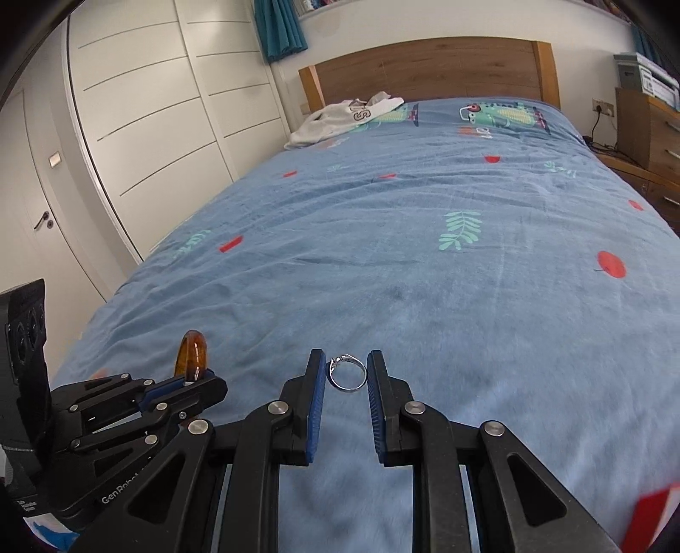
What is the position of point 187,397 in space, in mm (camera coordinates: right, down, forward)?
(-93, 63, 123)

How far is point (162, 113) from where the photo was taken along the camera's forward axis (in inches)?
31.83

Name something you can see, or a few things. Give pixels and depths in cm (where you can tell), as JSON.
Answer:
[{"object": "bedspread", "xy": [467, 319], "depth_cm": 19.3}, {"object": "small silver ring", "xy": [347, 374]}]

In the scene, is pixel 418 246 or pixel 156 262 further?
pixel 156 262

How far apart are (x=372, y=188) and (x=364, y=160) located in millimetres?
242

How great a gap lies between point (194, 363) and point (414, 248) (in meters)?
0.24

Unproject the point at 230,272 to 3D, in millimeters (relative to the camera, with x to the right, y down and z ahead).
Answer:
(-159, -24, 334)

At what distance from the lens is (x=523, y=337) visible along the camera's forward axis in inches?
6.47

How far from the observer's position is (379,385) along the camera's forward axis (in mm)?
95

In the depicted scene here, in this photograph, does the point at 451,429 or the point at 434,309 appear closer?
the point at 451,429

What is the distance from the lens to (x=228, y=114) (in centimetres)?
117.2

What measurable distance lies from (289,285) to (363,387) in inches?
5.83

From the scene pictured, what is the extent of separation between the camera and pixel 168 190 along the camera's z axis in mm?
970

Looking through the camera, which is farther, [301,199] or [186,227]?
[186,227]

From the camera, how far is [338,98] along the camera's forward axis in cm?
134.2

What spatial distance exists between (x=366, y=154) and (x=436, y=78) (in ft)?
3.14

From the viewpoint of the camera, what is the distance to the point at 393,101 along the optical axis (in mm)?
1000

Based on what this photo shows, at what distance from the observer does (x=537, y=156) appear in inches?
18.14
